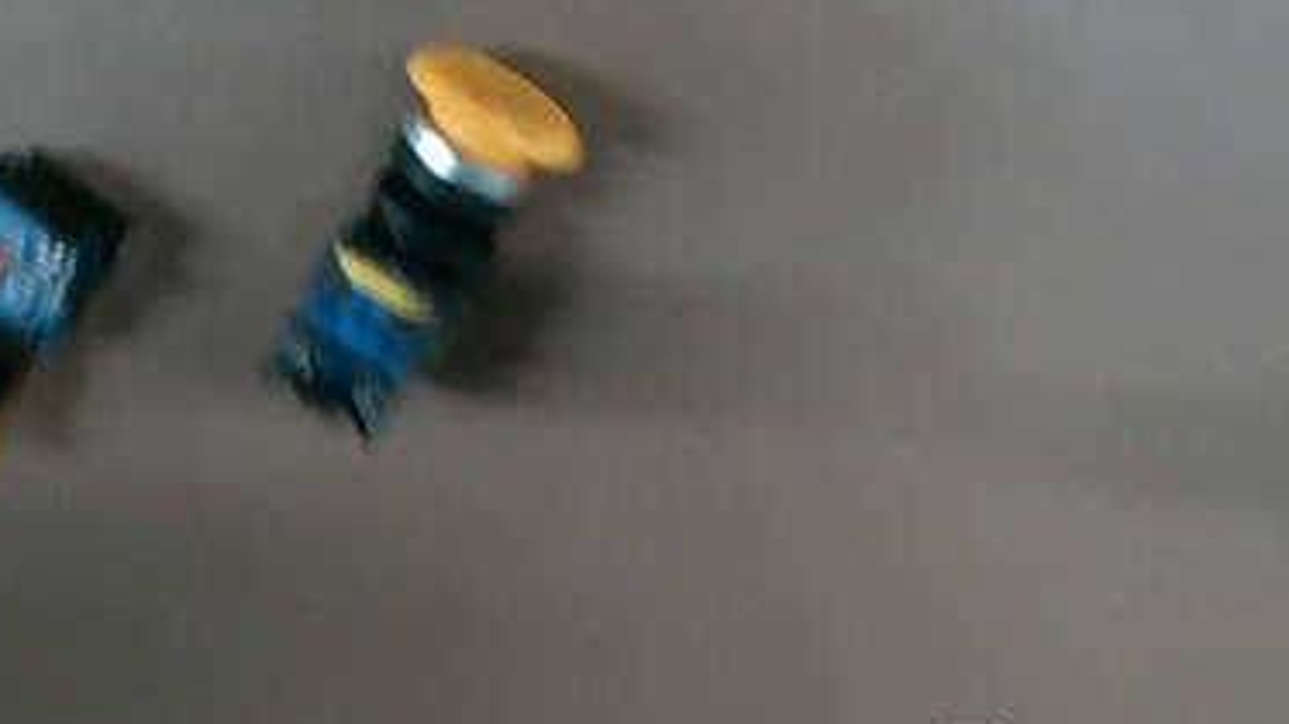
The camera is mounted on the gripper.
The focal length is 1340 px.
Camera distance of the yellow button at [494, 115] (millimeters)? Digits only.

270

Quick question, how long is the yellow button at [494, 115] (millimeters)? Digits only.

40

